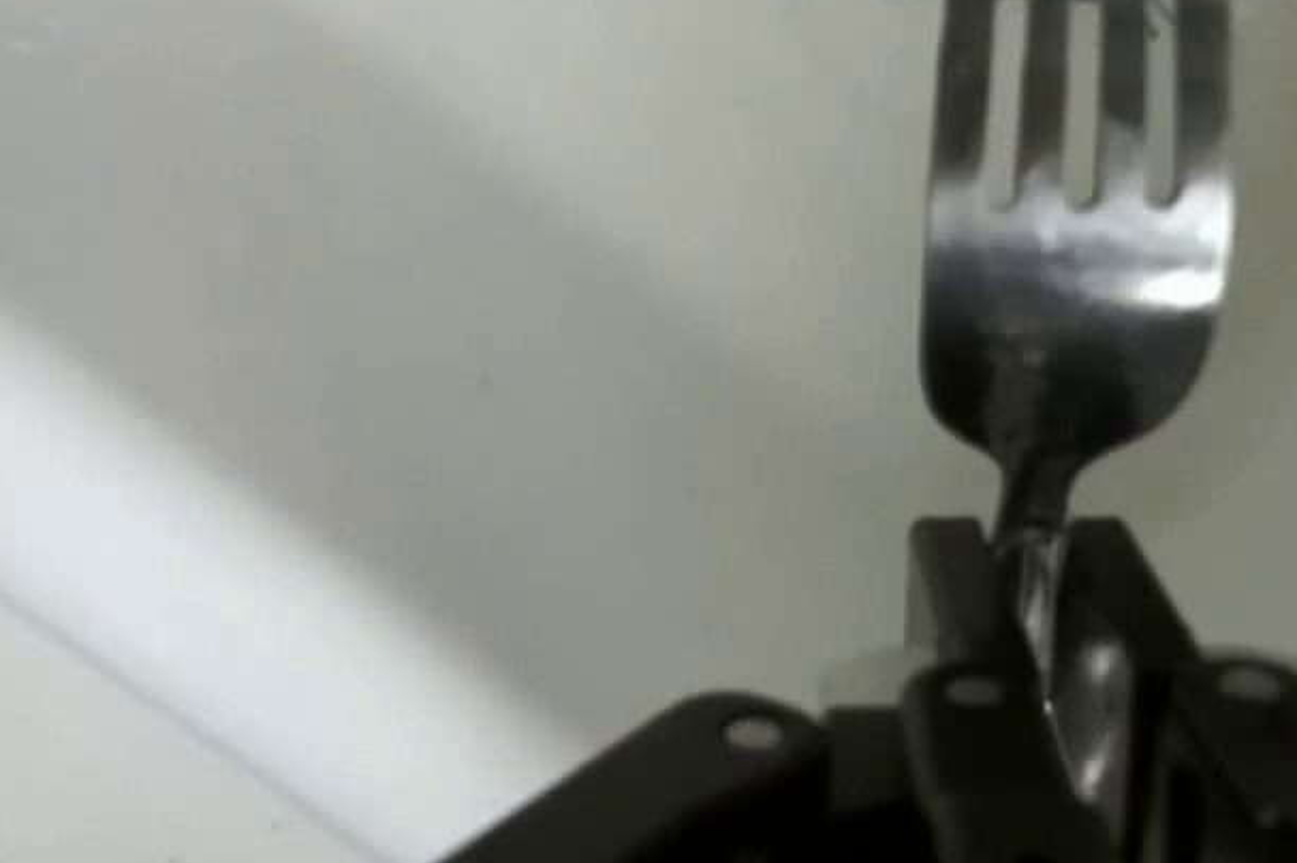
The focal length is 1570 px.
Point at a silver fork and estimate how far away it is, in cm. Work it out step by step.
Pixel: (1080, 218)
Endpoints: (929, 219), (1232, 235)
Span in the image = √((1232 - 929)² + (235 - 219)²) = 303 px
Physical span ≈ 3.0 cm
Distance from the camera = focal length × physical span / span in the image = 1570 × 3.0 / 303 = 15.5 cm
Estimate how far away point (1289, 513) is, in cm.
38.9
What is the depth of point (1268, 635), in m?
0.377
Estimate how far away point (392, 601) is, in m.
0.266
